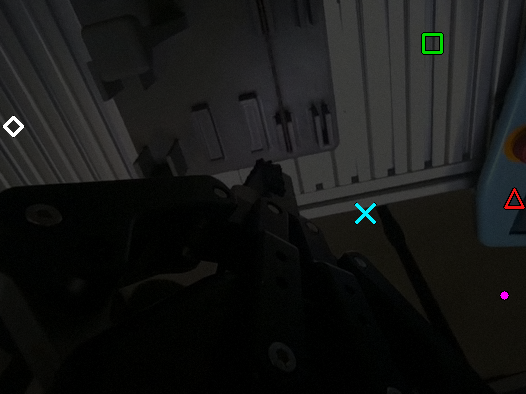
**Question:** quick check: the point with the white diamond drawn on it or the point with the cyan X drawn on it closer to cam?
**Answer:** the point with the white diamond drawn on it

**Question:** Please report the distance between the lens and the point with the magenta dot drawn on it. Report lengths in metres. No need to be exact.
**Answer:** approx. 1.53 m

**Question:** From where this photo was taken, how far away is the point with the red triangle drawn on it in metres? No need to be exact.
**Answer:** approx. 0.36 m

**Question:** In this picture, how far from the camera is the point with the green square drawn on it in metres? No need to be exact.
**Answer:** approx. 0.32 m

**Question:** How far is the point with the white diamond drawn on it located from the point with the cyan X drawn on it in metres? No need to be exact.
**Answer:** approx. 1.20 m

